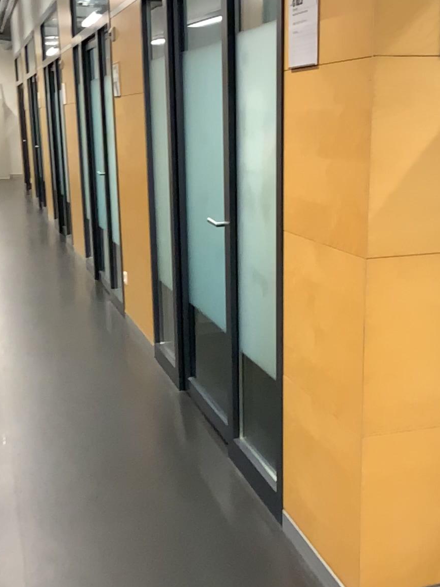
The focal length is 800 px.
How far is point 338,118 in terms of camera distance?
2064 mm

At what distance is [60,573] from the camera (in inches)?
102

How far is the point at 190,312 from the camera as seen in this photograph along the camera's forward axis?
414 centimetres

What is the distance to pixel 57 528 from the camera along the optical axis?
289cm

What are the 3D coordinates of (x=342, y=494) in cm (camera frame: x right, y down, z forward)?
(34, 56, 223)

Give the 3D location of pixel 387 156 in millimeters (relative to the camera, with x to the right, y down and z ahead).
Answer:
(425, -347, 2043)

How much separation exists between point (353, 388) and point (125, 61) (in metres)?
3.30

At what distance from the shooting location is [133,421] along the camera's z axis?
388cm

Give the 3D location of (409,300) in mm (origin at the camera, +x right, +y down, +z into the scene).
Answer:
(508, 20, 2142)

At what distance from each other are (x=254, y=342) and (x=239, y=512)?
0.65 meters

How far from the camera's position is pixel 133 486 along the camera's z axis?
10.5 feet

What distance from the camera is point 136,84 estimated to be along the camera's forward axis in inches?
186

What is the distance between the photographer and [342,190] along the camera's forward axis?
211 centimetres

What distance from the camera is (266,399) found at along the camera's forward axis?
10.0ft

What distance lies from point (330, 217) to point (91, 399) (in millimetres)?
2363
